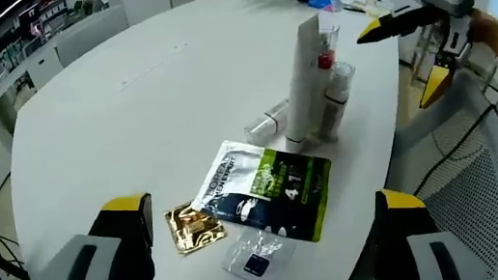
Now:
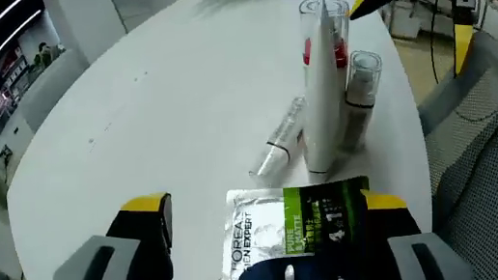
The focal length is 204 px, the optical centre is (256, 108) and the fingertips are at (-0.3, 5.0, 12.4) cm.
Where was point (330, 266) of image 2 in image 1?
[279, 214]
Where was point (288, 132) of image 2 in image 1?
[282, 111]
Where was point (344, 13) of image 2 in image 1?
[335, 31]
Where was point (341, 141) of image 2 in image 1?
[318, 129]
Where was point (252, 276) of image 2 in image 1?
[218, 202]
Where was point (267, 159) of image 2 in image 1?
[261, 124]
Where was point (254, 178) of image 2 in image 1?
[247, 134]
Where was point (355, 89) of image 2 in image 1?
[334, 88]
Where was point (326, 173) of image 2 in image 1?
[298, 145]
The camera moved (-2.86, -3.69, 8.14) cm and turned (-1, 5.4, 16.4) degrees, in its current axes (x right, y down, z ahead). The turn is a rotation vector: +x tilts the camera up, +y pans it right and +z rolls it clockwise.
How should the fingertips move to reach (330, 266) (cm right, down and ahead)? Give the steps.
Same point in image 1: (279, 214)
Lens distortion: too large to triangulate
Depth by eye ≈ 13.8 cm
Right of the camera ≈ 6.9 cm
Down from the camera ≈ 14.8 cm
Offset = (right, down, depth) - fingertips = (6.9, 14.8, 13.8) - (-0.3, 5.0, 12.4) = (7.2, 9.8, 1.4) cm
Is that point where the fingertips would close? no
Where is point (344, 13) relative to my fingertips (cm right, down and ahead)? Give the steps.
Same point in image 1: (335, 31)
Lens distortion: too large to triangulate
Depth by eye ≈ 13.4 cm
Right of the camera ≈ 6.7 cm
Down from the camera ≈ -7.3 cm
Offset = (right, down, depth) - fingertips = (6.7, -7.3, 13.4) - (-0.3, 5.0, 12.4) = (7.0, -12.3, 1.0) cm
Is that point where the fingertips would close? no
